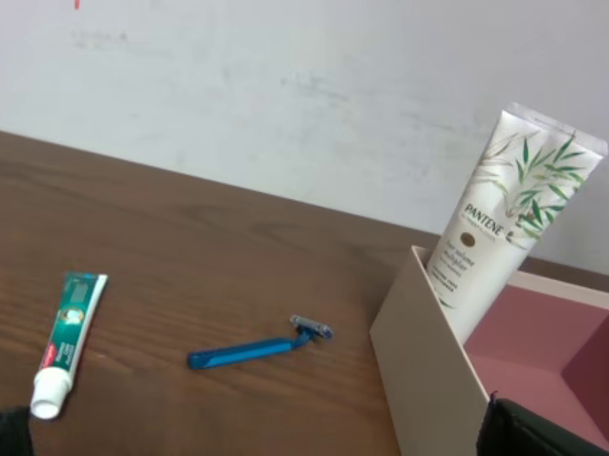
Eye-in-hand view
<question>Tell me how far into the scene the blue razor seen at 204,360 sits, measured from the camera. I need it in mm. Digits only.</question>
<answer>332</answer>
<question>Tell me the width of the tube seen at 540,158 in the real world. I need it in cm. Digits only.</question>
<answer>5.3</answer>
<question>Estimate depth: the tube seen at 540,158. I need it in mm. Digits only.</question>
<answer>279</answer>
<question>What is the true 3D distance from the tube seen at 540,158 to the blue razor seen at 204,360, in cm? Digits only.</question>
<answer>25.1</answer>
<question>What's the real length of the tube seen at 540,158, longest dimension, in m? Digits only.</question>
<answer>0.127</answer>
